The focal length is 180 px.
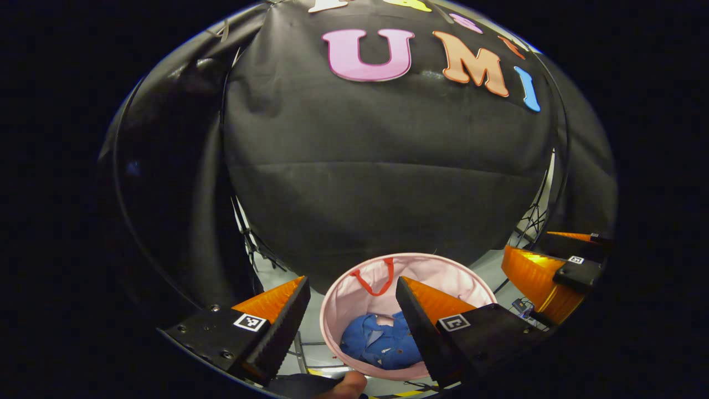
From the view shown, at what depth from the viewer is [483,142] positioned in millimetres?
453

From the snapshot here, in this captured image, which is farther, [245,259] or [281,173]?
[245,259]

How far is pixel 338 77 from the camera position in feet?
1.287

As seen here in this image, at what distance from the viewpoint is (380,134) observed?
467 mm

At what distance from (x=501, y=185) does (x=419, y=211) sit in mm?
379

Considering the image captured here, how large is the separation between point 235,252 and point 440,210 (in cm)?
75.7

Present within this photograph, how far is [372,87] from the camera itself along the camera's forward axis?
0.406 metres

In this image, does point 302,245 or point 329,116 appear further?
point 302,245

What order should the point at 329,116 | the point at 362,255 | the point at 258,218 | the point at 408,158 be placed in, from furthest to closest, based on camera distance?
the point at 362,255 > the point at 258,218 > the point at 408,158 > the point at 329,116

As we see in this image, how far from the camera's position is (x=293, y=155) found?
18.94 inches

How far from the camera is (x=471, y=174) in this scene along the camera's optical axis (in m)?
0.506

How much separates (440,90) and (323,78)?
35.8 centimetres

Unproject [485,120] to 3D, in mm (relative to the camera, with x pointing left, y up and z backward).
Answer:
(-452, 318, -419)

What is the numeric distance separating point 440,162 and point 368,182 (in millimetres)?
242

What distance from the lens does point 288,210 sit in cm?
55.7

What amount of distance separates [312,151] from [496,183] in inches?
26.51

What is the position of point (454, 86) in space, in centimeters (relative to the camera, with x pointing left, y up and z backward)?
(-32.2, 41.9, -37.9)

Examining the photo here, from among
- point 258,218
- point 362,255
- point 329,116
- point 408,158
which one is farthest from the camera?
point 362,255

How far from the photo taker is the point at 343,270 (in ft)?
2.288

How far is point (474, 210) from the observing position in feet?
1.871

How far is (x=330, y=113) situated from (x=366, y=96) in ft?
0.389

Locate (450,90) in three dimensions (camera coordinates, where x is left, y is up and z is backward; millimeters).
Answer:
(-303, 401, -388)

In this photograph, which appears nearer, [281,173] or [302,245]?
[281,173]
